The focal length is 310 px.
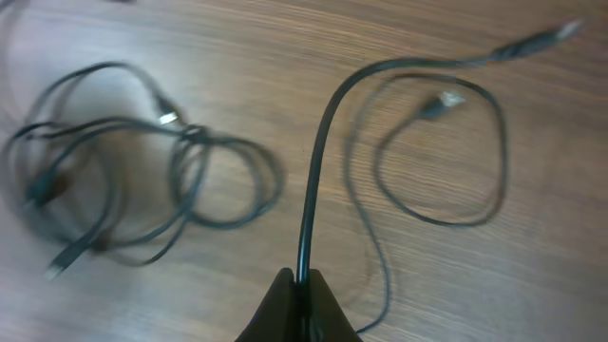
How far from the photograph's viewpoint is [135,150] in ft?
0.867

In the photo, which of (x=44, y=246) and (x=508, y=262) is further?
(x=44, y=246)

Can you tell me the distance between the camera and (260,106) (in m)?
0.259

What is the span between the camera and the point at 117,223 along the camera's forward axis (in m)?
0.263

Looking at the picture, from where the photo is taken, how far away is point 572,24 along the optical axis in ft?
0.813

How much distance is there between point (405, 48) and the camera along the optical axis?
0.254 meters

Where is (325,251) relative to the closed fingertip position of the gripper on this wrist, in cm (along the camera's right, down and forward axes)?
(2.0, 3.2, 15.9)

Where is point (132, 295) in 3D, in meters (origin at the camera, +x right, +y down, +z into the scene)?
(-0.144, 0.108, 0.261)

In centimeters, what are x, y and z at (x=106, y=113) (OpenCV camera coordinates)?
(-16.9, -4.9, 26.6)

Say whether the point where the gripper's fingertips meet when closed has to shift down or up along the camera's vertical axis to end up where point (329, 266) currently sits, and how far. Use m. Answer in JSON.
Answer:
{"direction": "down", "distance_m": 0.045}

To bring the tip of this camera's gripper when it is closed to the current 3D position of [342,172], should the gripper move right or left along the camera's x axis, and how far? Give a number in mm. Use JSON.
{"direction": "right", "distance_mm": 34}

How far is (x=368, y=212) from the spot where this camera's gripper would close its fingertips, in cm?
16.7

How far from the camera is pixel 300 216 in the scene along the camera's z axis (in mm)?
255

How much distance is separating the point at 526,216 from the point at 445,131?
94 millimetres

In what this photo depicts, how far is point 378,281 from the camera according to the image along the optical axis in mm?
251

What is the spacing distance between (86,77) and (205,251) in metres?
0.185

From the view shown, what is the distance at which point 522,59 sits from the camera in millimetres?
249

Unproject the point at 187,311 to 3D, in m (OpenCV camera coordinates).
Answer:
(-0.096, 0.119, 0.258)

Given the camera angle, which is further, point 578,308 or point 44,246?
point 44,246

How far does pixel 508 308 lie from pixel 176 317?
27.3cm

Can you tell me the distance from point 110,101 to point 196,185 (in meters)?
0.107

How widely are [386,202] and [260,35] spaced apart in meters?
0.175

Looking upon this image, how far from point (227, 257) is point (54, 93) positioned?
21.1 cm

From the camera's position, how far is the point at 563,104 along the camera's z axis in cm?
24.7
